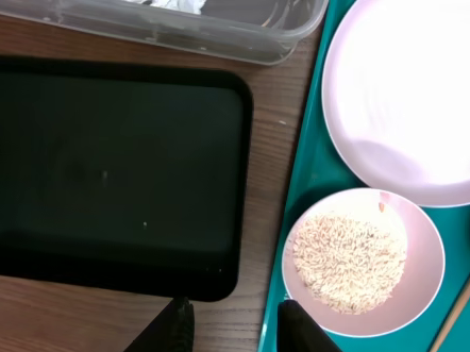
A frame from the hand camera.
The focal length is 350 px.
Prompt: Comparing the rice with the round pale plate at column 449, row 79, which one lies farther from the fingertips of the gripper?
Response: the round pale plate

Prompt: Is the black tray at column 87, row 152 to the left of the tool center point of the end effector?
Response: yes

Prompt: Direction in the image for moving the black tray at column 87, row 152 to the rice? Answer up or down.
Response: down

